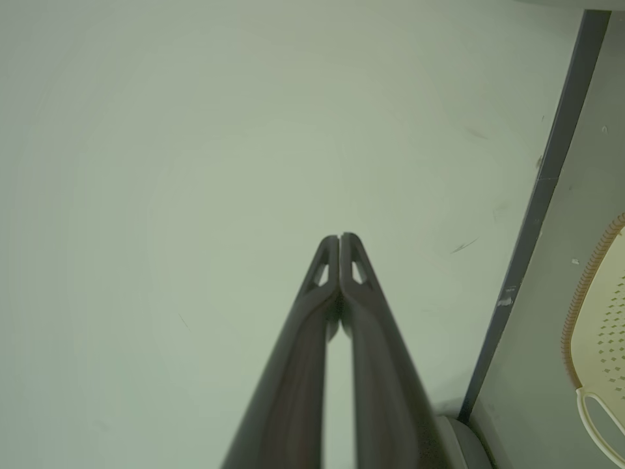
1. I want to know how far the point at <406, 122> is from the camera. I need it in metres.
0.567 metres or so.
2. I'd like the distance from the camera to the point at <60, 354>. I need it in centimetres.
Approximately 62.5 centimetres.
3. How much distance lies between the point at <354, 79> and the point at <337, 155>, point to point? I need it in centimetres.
Around 12.0 centimetres, point to point.
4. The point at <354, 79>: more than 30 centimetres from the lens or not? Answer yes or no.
yes
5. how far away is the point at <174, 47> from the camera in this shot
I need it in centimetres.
It's about 50.3 centimetres away.
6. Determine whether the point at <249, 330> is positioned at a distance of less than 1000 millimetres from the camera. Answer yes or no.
yes
